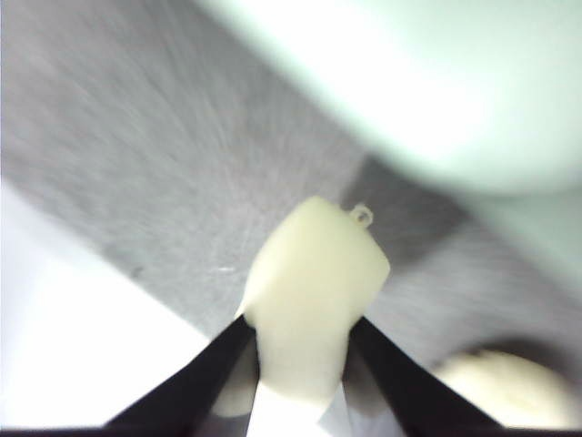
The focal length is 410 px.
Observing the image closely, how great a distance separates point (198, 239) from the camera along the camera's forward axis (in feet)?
0.609

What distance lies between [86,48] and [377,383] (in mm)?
166

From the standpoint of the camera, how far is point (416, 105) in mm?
139

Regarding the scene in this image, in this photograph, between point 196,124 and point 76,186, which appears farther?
point 76,186

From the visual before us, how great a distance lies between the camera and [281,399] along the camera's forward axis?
0.332 feet

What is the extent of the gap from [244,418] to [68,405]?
209 mm

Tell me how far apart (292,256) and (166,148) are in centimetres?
9.5

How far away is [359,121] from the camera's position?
0.147 m

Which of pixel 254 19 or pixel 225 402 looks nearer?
pixel 225 402

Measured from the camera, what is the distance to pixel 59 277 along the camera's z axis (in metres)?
0.216

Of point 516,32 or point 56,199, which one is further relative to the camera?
point 56,199

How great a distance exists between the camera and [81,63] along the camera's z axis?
16.9cm

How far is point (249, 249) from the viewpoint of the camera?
0.591 ft

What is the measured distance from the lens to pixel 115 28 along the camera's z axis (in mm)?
160

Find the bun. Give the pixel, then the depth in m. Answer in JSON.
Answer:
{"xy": [315, 296], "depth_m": 0.100}

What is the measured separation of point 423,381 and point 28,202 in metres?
0.205

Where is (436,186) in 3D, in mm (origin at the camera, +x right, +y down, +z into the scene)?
(50, -11, 149)

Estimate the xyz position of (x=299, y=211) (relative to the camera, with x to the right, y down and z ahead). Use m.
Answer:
(0.000, -0.002, 0.118)
